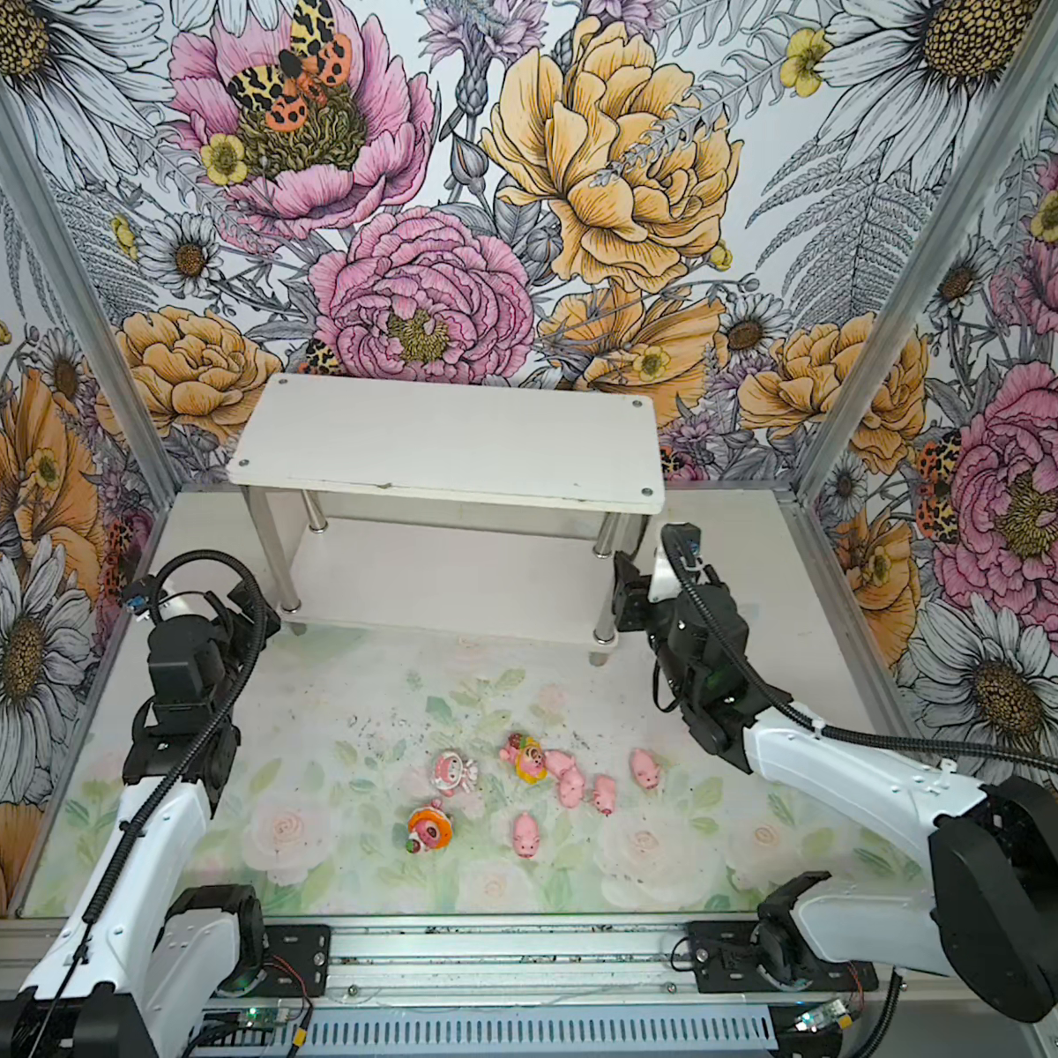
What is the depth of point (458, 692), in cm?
97.3
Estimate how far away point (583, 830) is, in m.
0.846
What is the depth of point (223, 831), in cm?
84.0
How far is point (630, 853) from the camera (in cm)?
83.5
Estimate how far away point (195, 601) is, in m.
1.060
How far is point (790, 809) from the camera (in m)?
0.868
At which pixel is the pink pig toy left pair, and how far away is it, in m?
(570, 785), 0.853 m
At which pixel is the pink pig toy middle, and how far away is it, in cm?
(606, 788), 87.7 cm
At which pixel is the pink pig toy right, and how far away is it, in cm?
(644, 767), 88.3 cm
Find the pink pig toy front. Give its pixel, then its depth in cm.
(526, 835), 82.3 cm
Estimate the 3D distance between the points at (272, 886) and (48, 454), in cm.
63.6
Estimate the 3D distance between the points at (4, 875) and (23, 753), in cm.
14.4
